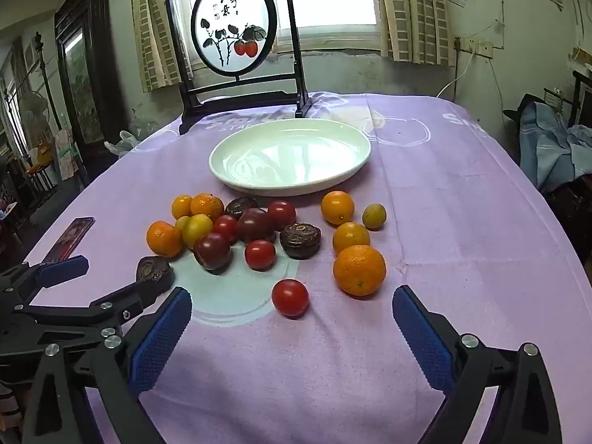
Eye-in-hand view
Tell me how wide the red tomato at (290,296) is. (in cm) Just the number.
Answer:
3.0
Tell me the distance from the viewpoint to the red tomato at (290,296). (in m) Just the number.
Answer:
0.192
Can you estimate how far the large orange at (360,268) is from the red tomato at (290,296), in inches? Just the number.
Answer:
2.3
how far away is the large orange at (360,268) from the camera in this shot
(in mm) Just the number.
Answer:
190
